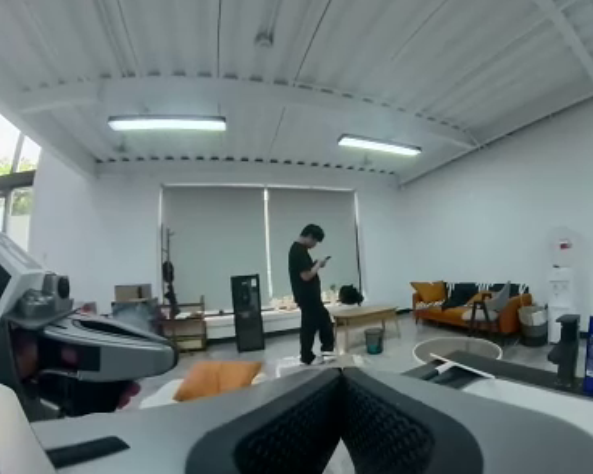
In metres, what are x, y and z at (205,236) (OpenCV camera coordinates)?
(-1.409, -0.017, 3.779)

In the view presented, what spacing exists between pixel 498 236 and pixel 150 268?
192.22 inches

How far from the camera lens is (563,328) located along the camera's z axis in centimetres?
31.6

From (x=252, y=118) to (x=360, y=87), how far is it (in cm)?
123.8

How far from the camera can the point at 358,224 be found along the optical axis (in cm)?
421.5

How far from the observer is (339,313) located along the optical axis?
294.9cm

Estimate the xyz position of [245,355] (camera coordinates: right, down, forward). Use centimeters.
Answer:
(-65.9, 143.6, 284.5)

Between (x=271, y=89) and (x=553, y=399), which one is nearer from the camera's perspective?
(x=553, y=399)

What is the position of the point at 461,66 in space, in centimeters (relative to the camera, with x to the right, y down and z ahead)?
(139.6, -157.1, 161.8)

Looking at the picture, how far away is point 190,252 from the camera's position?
12.180 feet

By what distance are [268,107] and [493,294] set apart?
10.681 feet

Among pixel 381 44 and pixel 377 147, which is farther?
pixel 377 147

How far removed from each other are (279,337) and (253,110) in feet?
9.95

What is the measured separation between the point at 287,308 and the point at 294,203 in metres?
1.73

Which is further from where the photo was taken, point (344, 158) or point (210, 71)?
point (344, 158)

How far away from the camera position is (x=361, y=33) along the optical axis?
148.0 cm

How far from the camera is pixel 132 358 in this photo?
0.495ft

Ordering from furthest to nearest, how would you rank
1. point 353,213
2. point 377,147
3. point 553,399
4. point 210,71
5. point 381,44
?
1. point 353,213
2. point 377,147
3. point 210,71
4. point 381,44
5. point 553,399

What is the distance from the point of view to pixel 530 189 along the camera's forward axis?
2055 mm

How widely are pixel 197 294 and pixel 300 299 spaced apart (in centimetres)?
198.9

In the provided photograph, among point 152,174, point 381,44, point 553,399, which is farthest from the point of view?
point 152,174

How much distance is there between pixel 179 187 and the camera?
3761 mm

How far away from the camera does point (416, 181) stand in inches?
160.65
